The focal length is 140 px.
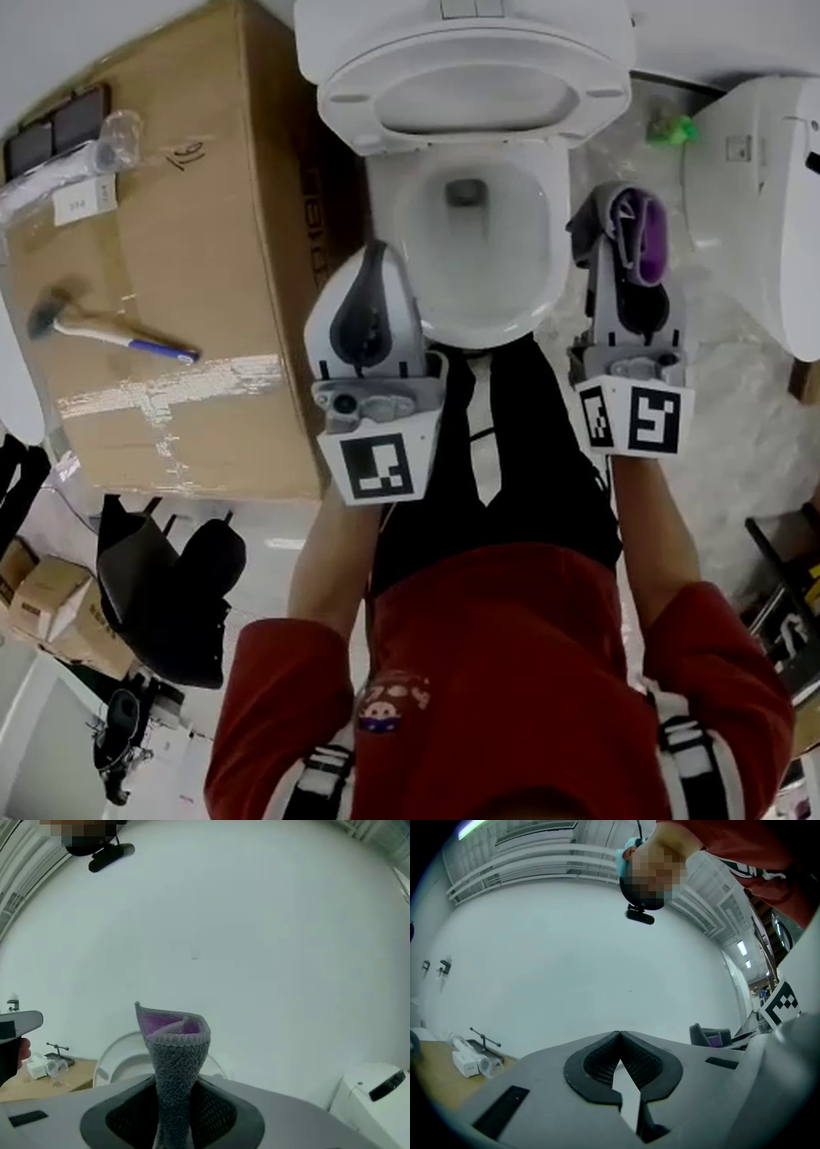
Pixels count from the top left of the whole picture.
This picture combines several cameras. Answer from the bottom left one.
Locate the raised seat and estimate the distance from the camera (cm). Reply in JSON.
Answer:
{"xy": [124, 1056], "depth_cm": 24.4}

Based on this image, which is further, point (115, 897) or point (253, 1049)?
point (115, 897)

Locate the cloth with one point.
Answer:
(174,1049)

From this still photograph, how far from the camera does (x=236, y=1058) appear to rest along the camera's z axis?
443mm

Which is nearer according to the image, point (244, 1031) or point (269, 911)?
point (244, 1031)

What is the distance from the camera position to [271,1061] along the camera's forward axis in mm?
437

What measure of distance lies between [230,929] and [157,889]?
410 mm

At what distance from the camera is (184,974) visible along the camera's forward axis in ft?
1.649

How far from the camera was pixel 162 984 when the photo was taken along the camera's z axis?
1.633ft

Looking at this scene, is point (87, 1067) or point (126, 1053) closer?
point (126, 1053)

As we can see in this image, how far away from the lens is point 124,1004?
0.485 m

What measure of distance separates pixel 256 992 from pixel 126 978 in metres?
0.508

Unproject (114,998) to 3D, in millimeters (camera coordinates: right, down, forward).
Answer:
(-377, 49, 490)

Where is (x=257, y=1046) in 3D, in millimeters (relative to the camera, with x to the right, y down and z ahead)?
(196, 212, 449)

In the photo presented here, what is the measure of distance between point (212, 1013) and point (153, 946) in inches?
13.90

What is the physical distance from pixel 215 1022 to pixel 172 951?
1.021ft

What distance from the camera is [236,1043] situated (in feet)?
1.486

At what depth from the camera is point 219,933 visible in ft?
1.741

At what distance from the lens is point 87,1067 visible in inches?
14.09
